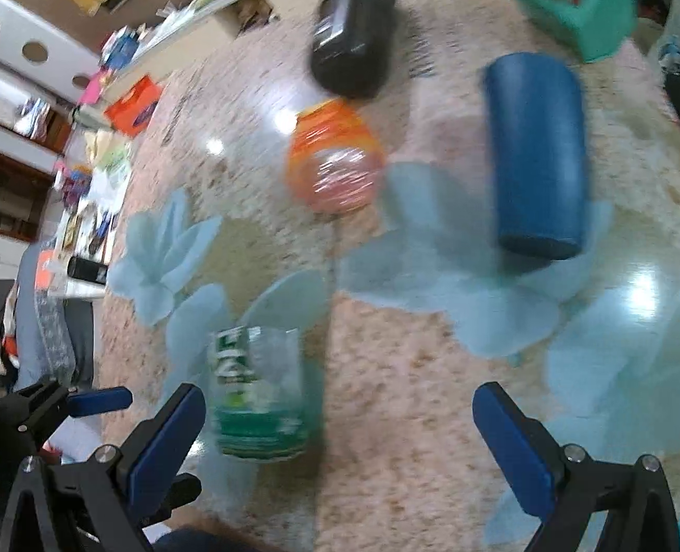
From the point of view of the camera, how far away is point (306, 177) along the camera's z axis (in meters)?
0.19

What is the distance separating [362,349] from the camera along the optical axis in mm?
206

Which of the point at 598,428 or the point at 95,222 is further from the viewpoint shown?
the point at 95,222

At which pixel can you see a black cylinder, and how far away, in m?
(353, 54), 0.194 m

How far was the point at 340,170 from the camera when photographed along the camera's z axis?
18.6cm

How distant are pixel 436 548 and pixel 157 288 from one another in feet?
1.12

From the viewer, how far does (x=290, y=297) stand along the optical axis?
0.23 m

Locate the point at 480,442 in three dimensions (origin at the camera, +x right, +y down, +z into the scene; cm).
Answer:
(8.8, 10.3, 16.6)

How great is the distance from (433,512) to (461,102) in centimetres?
30.4

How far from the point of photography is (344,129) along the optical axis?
0.17 meters

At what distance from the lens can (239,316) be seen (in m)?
0.25

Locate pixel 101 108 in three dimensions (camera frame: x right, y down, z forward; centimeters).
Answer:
(-185.0, -133.7, 170.6)

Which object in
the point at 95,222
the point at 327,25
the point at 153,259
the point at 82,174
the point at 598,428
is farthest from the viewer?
the point at 82,174

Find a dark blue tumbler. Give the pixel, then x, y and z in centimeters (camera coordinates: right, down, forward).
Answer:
[535,157], at (9.9, -6.2, 13.3)

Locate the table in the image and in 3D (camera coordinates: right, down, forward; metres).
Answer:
(416,381), at (0.048, 0.066, 0.189)

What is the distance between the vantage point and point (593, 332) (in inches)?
6.04

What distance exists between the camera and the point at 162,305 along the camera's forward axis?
0.930 feet

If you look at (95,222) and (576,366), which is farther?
(95,222)

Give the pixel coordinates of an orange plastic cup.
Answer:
[335, 163]

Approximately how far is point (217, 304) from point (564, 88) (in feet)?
0.97

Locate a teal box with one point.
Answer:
(575, 7)

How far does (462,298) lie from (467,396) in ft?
0.20
